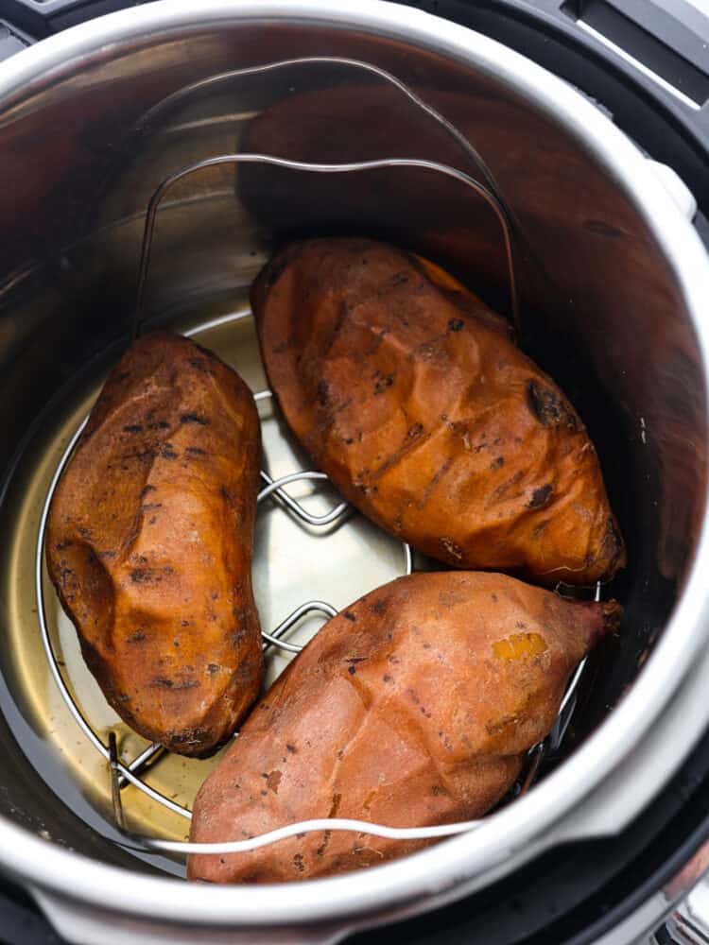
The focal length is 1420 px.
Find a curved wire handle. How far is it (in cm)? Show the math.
Location: (319, 170)
Endpoints: (148, 210), (497, 198)
Apparent size = √((497 - 148)² + (210 - 198)²) = 349 px
Actual size ≈ 11.2 cm
Distance from the camera = focal length · actual size / apparent size = 1420 · 11.2 / 349 = 45.6 cm
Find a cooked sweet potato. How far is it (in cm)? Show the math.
Location: (396, 723)
Endpoints: (188, 863), (615, 606)
Apparent size = √((615 - 188)² + (863 - 606)²) = 498 px
Actual size ≈ 14.3 cm
Distance from the camera = focal length · actual size / apparent size = 1420 · 14.3 / 498 = 40.8 cm
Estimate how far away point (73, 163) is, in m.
0.450
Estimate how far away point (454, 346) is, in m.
0.443
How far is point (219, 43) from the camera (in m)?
0.417
